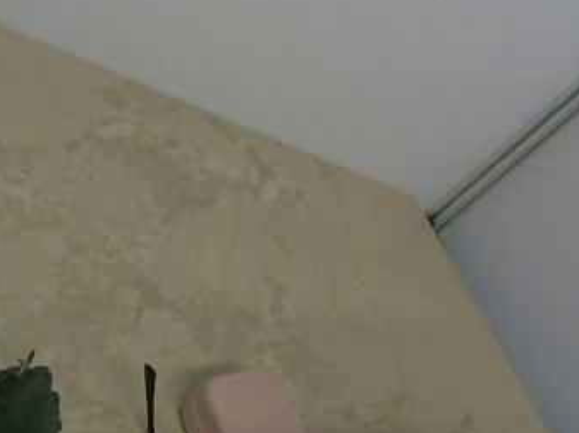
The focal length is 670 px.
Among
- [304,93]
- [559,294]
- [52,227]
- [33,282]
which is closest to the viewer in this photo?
[33,282]

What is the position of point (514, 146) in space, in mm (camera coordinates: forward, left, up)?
(952, -329, 101)

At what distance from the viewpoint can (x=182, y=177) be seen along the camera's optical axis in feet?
2.027

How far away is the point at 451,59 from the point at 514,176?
0.259 metres

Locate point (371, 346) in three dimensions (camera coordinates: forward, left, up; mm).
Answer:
(648, -79, -122)

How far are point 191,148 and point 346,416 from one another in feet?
0.946

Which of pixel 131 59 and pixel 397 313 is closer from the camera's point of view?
pixel 131 59

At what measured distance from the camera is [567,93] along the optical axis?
2.971 ft

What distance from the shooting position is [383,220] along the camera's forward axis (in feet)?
2.822

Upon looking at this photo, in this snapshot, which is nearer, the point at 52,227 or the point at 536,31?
the point at 52,227

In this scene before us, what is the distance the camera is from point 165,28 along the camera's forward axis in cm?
63.7

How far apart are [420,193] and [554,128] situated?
0.215 metres

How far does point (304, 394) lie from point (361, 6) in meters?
0.392

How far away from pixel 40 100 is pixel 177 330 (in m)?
0.222

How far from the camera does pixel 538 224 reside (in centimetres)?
92.1

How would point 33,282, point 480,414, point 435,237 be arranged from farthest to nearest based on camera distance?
1. point 435,237
2. point 480,414
3. point 33,282

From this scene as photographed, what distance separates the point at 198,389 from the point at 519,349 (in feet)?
1.955

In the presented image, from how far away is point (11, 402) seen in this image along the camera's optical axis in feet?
0.299

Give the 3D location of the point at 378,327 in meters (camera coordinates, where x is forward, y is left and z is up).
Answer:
(0.677, -0.090, -0.110)

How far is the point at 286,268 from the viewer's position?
2.087 ft

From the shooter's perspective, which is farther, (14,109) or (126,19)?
(126,19)

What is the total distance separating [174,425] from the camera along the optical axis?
1.432 ft

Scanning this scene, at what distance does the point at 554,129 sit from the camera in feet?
3.027
